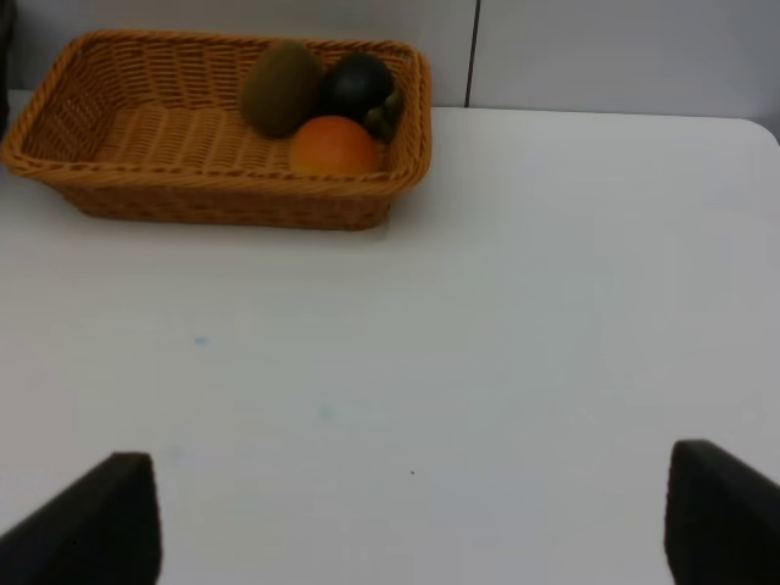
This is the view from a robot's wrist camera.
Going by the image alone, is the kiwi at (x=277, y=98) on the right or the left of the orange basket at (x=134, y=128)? right
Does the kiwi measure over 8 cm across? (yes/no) No.
